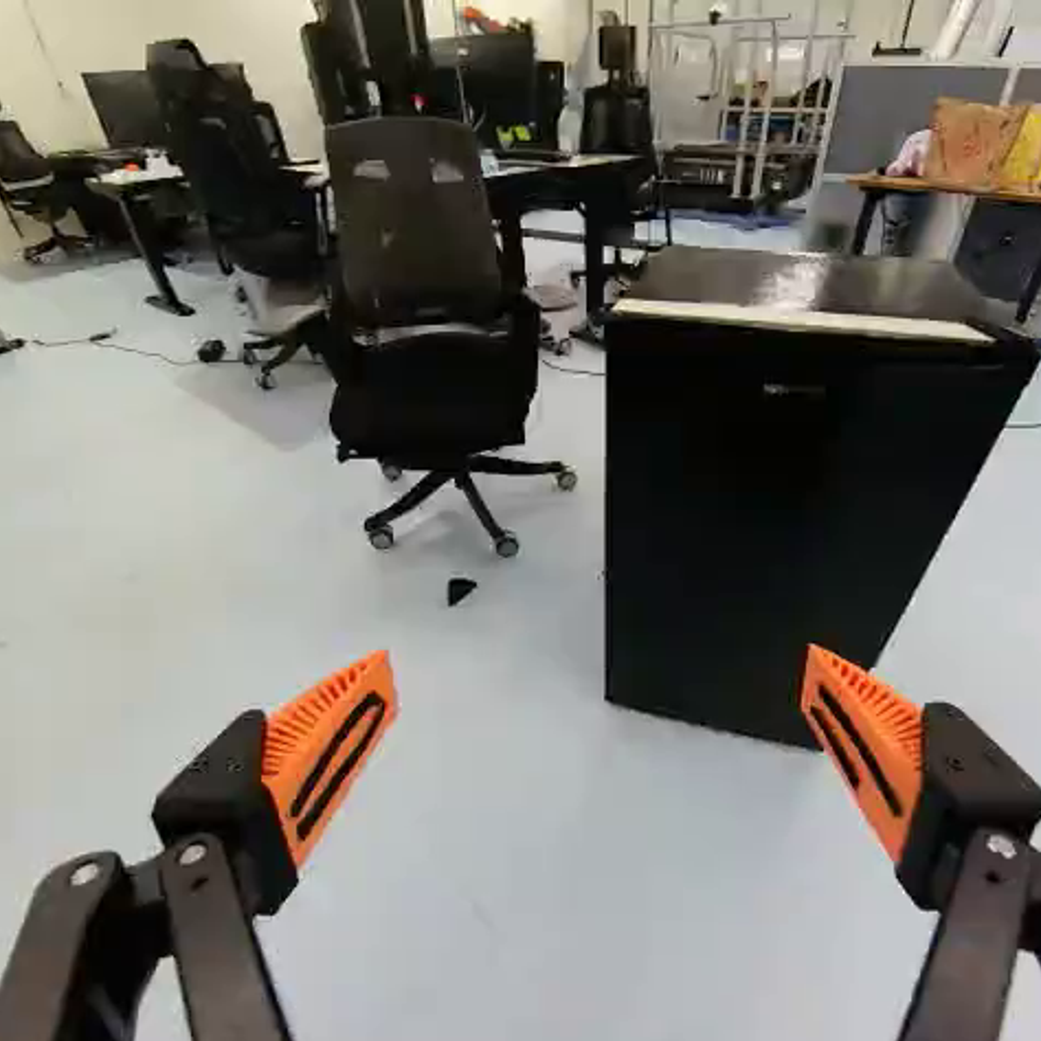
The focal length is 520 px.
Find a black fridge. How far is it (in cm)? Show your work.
Pixel: (787, 515)
Edge pixels: (605, 488), (958, 509)
Size in the image = √((958 − 605)² + (509 − 488)²) = 354 px
Real size ≈ 45.2 cm
Distance from the camera = focal length × real size ÷ size in the image = 520 × 45.2 ÷ 354 = 66.4 cm
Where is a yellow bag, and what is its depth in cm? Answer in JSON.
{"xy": [1035, 143], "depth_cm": 215.5}
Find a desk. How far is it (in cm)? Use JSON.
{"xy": [558, 189], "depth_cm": 209.0}
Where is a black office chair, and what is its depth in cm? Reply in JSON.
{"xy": [427, 308], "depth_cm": 127.2}
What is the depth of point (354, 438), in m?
1.121
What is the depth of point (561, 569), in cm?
142.7
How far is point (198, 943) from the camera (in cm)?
8.7
